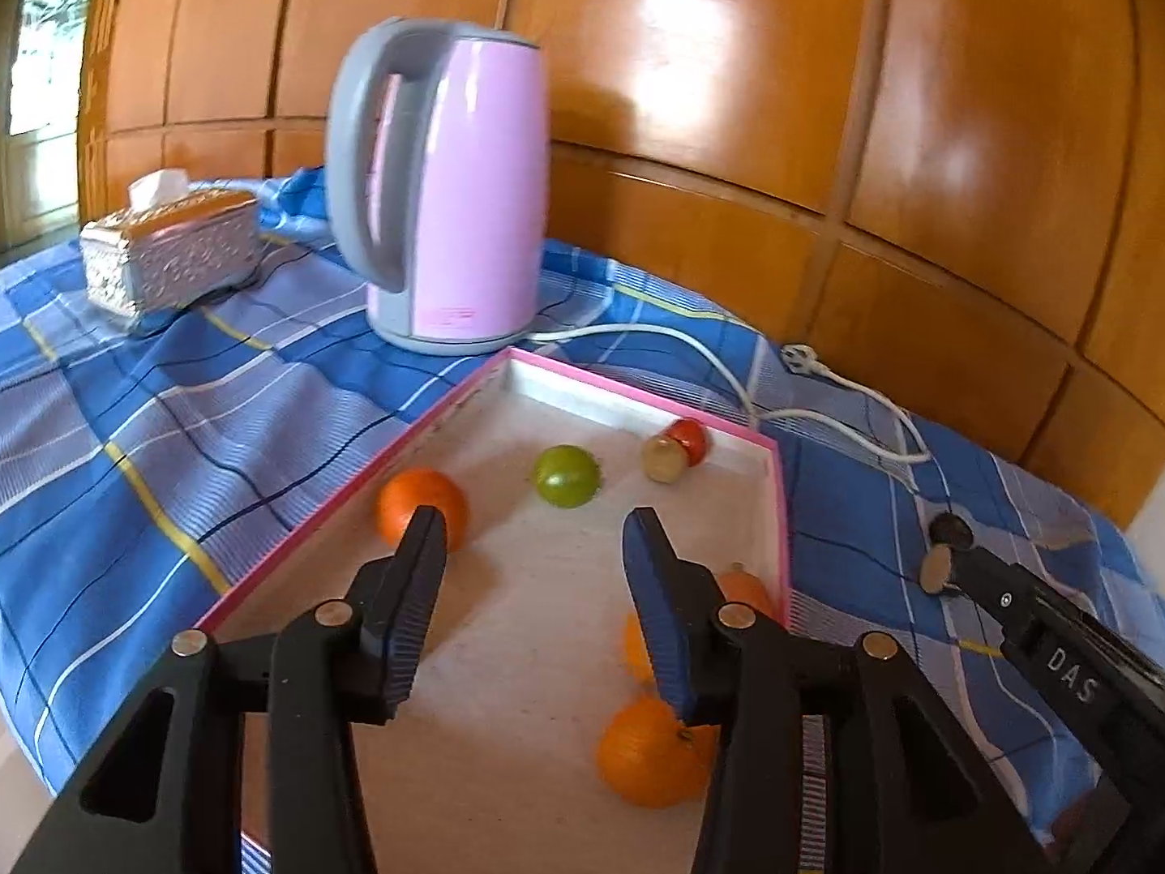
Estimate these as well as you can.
**Is the claim 'the orange at (403, 493) is nearer the camera than the pink kettle' false?
1: no 2: yes**
1

**Which way should a virtual pan shift the view, left or right, so that the tray at (773, 514) drifts toward the centre?
1: right 2: left**
1

